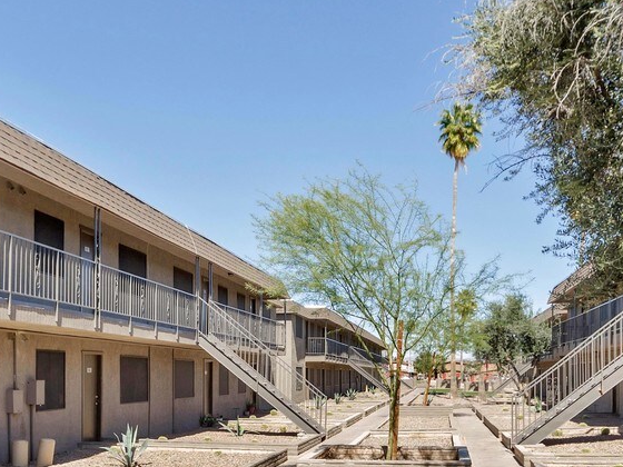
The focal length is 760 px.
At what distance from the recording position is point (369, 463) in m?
13.5

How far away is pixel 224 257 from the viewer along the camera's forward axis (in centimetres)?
2637

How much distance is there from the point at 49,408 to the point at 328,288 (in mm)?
6693

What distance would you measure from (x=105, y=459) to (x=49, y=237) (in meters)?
5.03

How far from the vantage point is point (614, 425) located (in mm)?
24524

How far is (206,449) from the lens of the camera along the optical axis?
57.6 ft

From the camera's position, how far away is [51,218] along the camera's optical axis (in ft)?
56.1

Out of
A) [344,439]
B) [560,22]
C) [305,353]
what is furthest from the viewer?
[305,353]

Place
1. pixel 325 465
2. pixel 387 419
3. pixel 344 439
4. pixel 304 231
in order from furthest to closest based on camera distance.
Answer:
pixel 387 419 > pixel 344 439 > pixel 304 231 > pixel 325 465

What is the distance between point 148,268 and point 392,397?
9147 mm

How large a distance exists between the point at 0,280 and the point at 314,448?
8.19 m

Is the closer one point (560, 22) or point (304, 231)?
point (560, 22)

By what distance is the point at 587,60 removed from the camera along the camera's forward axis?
9.27 m

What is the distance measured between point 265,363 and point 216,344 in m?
8.76

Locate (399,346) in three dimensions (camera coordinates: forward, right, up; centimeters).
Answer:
(1656, 192, -247)

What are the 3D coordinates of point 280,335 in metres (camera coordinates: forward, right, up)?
(33.68, -1.36, -4.53)

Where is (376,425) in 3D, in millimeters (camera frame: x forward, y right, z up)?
(27312, 2346, -6936)

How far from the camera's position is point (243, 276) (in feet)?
90.0

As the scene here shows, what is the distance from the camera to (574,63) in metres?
9.29

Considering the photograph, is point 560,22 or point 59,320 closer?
point 560,22

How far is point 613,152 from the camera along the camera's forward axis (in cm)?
937

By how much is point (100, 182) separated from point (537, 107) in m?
10.8

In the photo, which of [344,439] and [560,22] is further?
[344,439]
